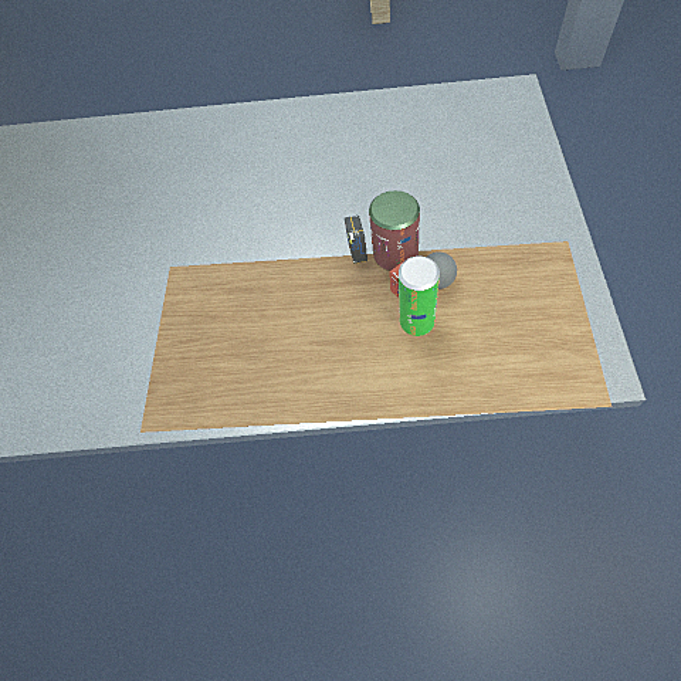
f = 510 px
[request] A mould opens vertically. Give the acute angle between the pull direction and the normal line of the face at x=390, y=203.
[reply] 0 deg.
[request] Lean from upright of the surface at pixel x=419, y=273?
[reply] 90 deg.
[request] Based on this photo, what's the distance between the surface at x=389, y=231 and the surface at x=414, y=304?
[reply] 0.12 m.
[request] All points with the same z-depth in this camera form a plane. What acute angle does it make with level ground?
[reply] 28 deg.
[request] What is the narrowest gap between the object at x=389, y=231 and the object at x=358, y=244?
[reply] 0.01 m.
